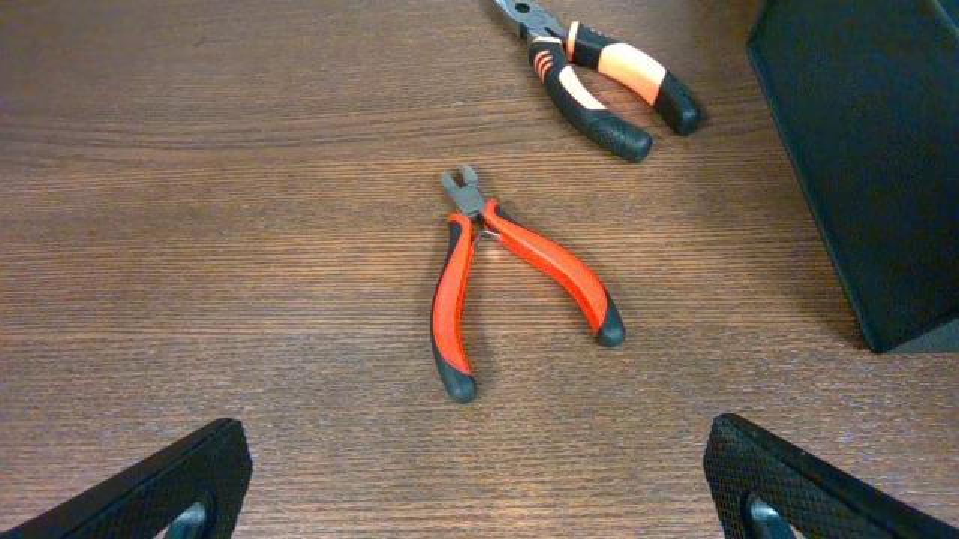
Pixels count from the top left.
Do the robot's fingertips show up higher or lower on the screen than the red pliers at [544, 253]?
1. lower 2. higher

1

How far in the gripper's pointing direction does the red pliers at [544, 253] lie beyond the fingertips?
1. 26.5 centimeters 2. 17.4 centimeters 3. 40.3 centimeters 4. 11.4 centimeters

4

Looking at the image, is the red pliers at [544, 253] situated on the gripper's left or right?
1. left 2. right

2

